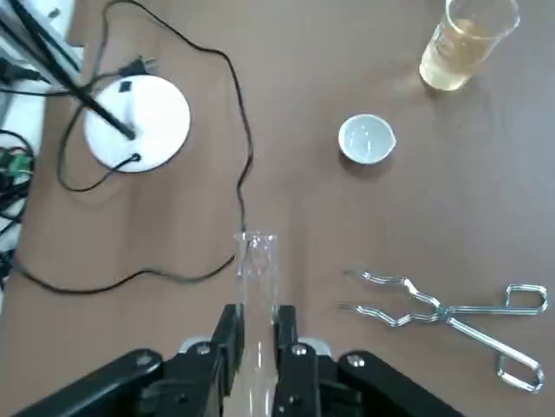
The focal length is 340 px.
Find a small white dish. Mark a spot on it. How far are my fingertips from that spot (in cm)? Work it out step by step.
Where the fingertips would meet: pixel (261, 322), depth ~ 15.6 cm
Small white dish: pixel (367, 138), depth ~ 41.5 cm
Forward = object depth - fingertip depth = 41.5 - 15.6 = 25.9 cm
Right of the fingertips ~ 11.7 cm
Down from the fingertips ~ -14.3 cm
Distance = sqrt(forward**2 + right**2 + down**2) = sqrt(25.9**2 + 11.7**2 + (-14.3)**2) = 31.8 cm
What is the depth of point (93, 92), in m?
0.46
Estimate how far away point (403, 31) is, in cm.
47.9
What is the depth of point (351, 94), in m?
0.46
